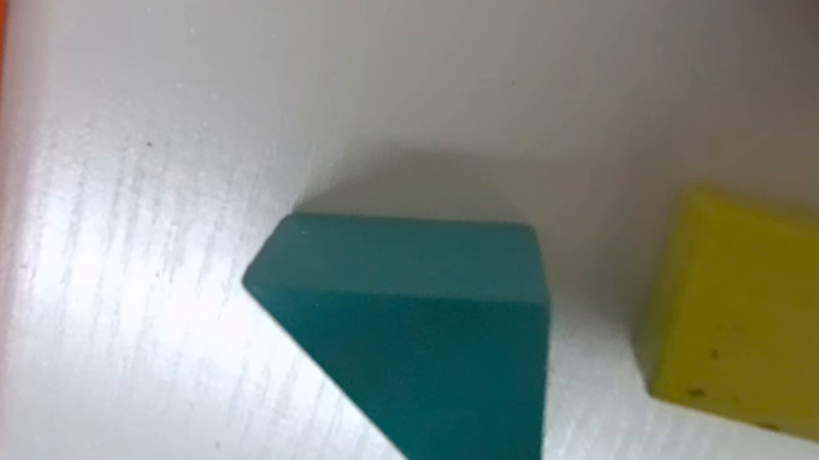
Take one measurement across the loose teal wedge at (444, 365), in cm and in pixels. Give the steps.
True size ≈ 3.0 cm
Edges: (378, 429), (542, 273)
Size in pixels = √((542 - 378)² + (429 - 273)²) = 226 px
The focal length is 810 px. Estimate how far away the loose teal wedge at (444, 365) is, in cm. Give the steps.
Distance from the camera = focal length · true size / size in pixels = 810 · 3.0 / 226 = 10.8 cm
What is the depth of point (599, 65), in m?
0.128
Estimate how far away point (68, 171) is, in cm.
14.1
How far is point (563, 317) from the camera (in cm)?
13.9
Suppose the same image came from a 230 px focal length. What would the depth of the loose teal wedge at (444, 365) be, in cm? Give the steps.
Distance from the camera = focal length · true size / size in pixels = 230 · 3.0 / 226 = 3.1 cm
